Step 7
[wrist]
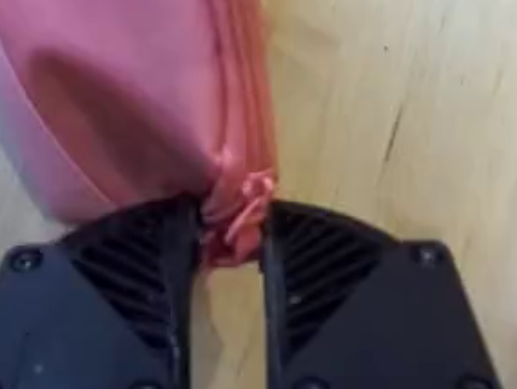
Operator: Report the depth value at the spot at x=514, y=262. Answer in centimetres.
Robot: 36.4
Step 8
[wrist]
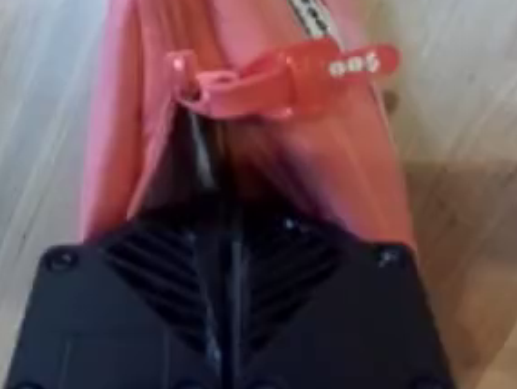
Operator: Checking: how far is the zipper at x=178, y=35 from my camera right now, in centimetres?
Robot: 18.3
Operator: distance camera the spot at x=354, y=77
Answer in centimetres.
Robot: 19.1
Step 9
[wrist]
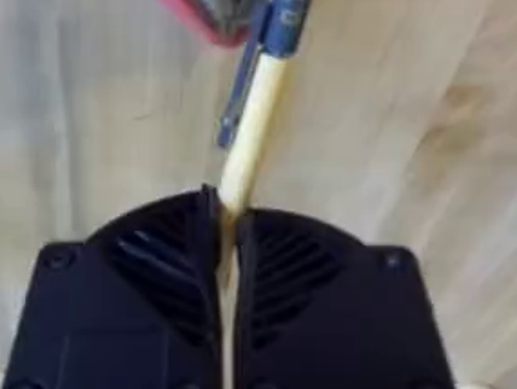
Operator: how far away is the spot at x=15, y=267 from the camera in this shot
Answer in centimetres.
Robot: 50.3
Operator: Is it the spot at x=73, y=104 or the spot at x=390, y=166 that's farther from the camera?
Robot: spot at x=390, y=166
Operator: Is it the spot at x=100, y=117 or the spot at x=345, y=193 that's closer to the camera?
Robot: spot at x=100, y=117
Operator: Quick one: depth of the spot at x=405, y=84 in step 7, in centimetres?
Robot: 32.6
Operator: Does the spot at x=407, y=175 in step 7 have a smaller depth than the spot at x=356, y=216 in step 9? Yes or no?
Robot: yes
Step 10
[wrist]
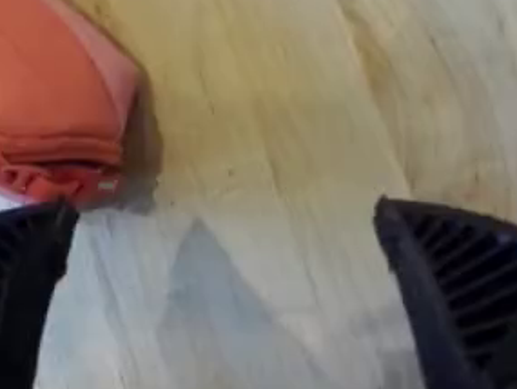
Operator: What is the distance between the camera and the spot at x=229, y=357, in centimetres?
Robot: 26.1
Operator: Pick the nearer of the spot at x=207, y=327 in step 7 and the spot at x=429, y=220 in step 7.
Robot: spot at x=207, y=327 in step 7
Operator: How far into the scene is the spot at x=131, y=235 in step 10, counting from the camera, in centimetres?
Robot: 27.8
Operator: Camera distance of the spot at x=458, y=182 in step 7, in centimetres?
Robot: 34.3
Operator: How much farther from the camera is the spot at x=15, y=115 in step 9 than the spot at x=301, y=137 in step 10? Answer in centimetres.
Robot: 13.2
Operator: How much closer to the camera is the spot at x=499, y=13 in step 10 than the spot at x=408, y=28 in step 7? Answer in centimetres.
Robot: 10.3
